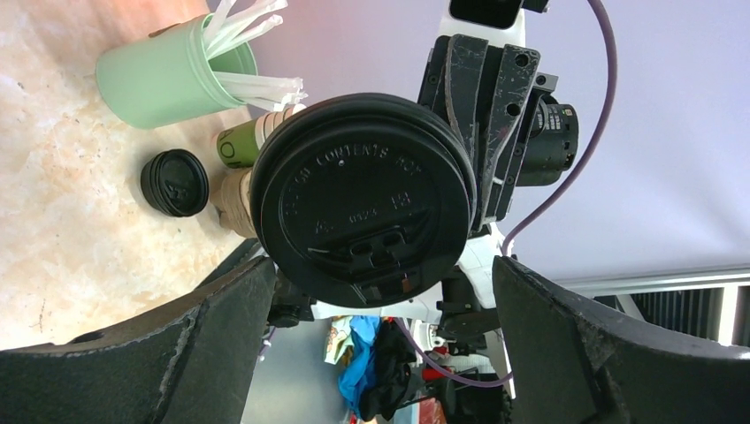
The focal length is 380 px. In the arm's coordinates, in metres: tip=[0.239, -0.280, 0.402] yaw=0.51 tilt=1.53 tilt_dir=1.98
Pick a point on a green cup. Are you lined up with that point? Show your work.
Green cup: pixel (160, 87)
Where the gripper would land, going straight down: (381, 261)
Gap right in the image ≈ 0.053 m (as if seen from straight overhead; perspective puts the point's pixel left of the landing spot)
Gap up in the image ≈ 0.302 m
Image right, in the arm's axes = (cos(yaw), sin(yaw)) = (cos(0.51), sin(0.51)) = (0.873, 0.488)
Image up, in the arm's axes = (-sin(yaw), cos(yaw)) = (-0.488, 0.873)
Move = gap right × image right + gap up × image up = 0.053 × (0.873, 0.488) + 0.302 × (-0.488, 0.873) = (-0.101, 0.290) m
Target = tip + move = (0.239, -0.280) + (-0.101, 0.290) = (0.138, 0.010) m
Distance to move = √((-0.101)² + 0.290²) = 0.307 m
Lined up (within 0.02 m)? 0.307 ≥ 0.02, so no
